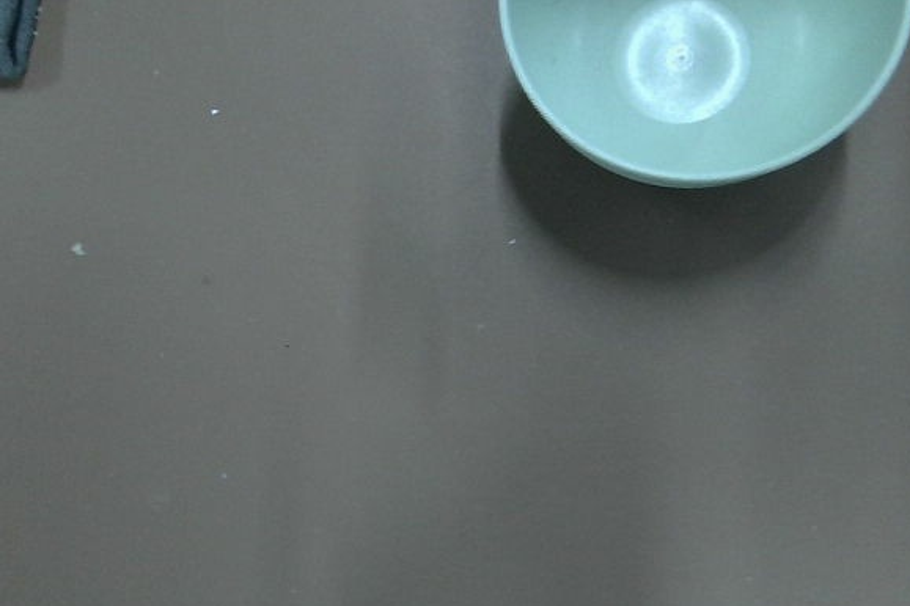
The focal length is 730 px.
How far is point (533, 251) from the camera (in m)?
0.31
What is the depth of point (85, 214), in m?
0.34
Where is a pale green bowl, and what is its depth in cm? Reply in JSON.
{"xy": [693, 66], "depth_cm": 31.0}
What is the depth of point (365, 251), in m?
0.32
